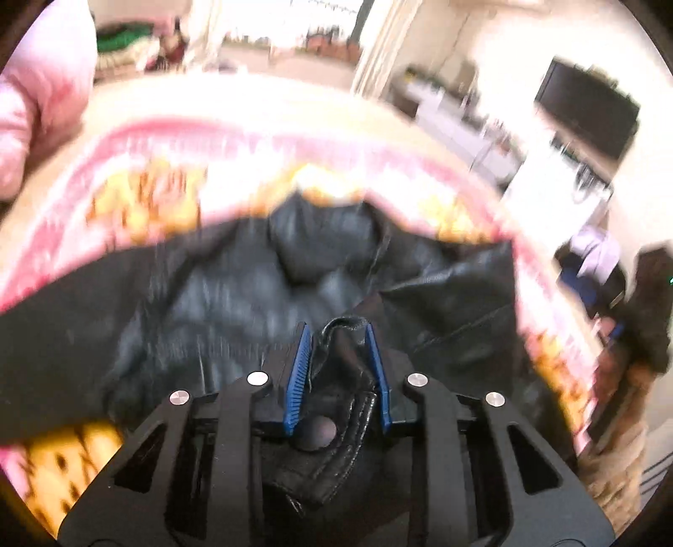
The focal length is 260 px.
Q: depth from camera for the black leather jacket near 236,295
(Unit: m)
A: 0.225
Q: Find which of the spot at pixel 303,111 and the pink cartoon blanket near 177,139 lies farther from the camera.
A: spot at pixel 303,111
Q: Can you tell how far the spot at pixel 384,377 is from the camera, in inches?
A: 3.2
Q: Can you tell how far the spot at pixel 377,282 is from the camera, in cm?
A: 30.0
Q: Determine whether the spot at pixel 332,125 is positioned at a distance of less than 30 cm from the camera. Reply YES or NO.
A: NO
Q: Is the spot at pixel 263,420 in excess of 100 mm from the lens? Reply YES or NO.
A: NO
